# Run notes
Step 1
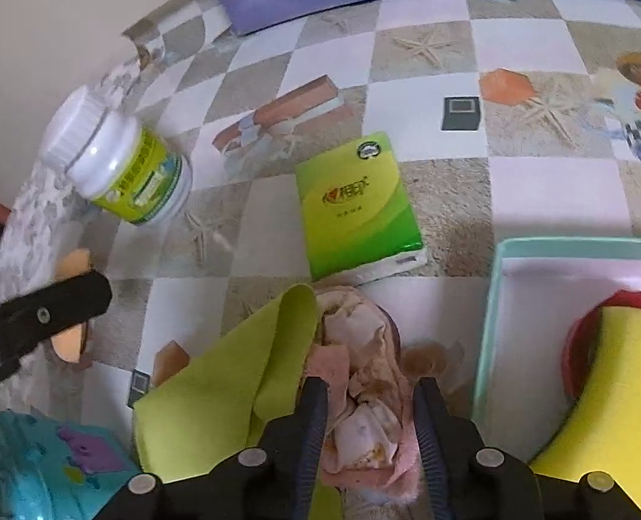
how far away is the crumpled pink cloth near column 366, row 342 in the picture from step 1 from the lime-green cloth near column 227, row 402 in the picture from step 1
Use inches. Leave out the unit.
2.3

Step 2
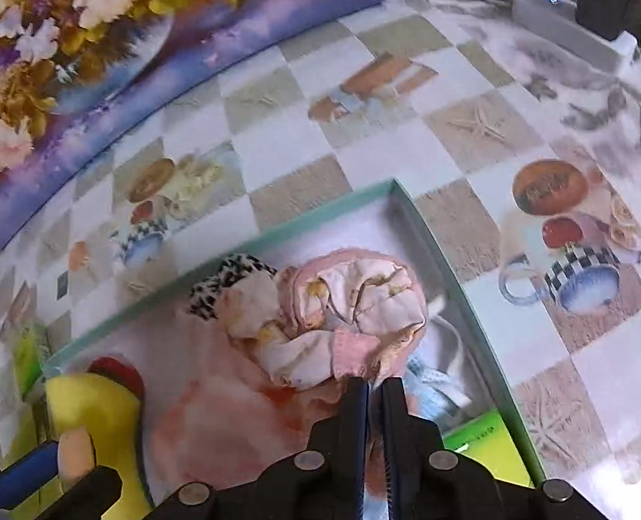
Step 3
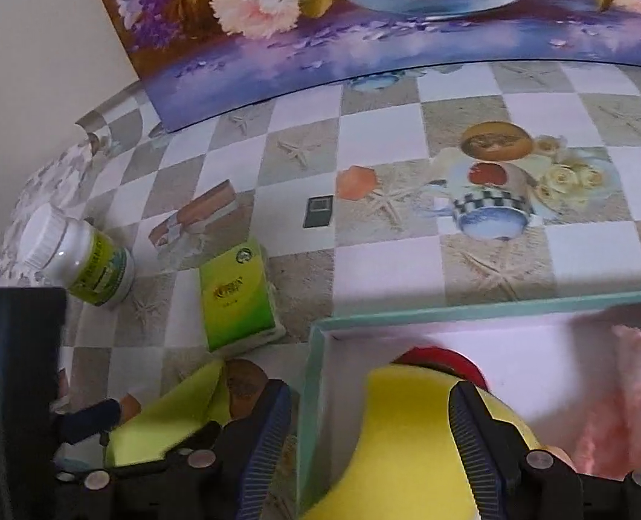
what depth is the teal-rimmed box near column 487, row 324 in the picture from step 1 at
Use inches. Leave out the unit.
4.2

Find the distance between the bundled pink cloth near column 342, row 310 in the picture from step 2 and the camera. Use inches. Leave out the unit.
5.0

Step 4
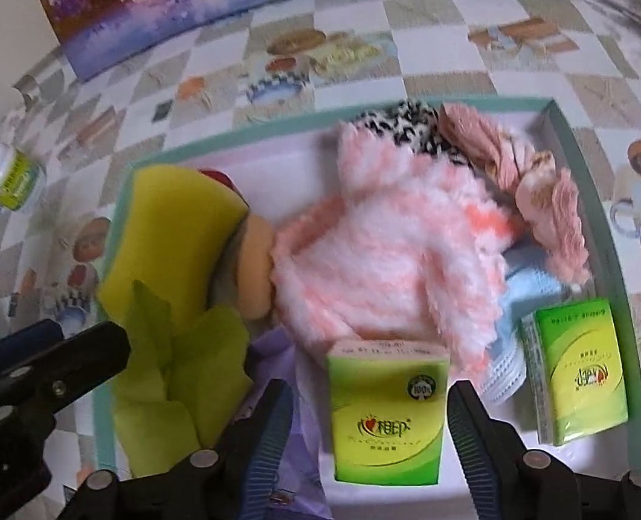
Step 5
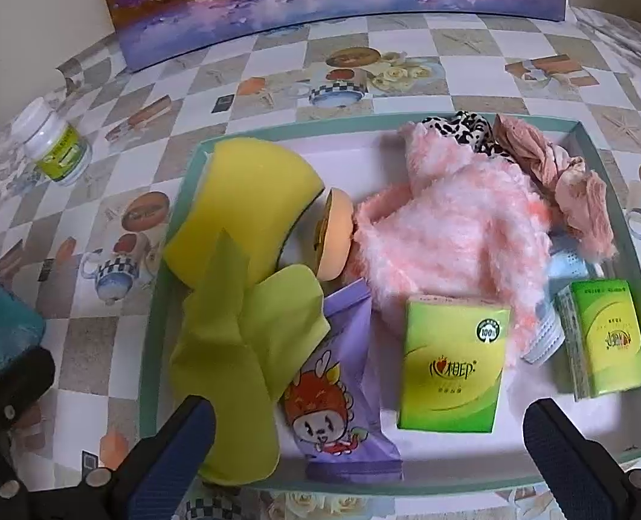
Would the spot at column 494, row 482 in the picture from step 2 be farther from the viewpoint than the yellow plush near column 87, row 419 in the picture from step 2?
no

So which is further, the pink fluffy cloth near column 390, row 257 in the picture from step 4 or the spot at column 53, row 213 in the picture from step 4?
spot at column 53, row 213 in the picture from step 4

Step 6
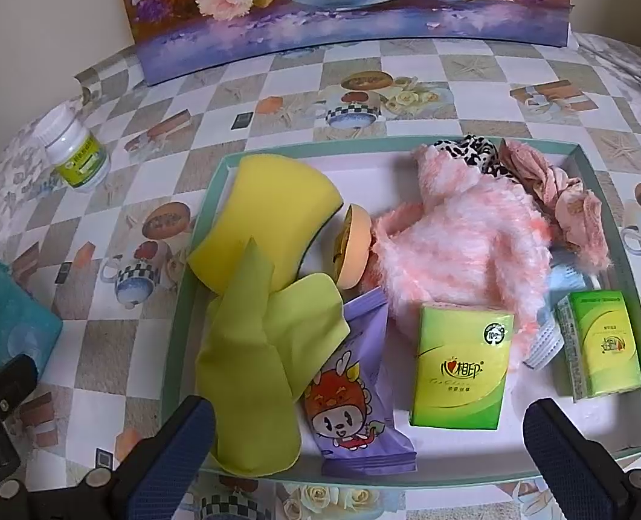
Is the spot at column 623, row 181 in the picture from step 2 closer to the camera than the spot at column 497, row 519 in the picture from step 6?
no

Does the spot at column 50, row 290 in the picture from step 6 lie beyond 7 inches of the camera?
yes

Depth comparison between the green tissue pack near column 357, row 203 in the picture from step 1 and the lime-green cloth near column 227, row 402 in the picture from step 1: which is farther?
green tissue pack

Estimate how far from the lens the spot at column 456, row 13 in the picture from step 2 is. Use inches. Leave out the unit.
11.2

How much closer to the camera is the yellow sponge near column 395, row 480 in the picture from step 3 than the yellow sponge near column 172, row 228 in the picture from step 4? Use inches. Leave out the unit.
2.4

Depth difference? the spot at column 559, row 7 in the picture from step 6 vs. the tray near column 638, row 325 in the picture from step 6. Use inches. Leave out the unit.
6.3

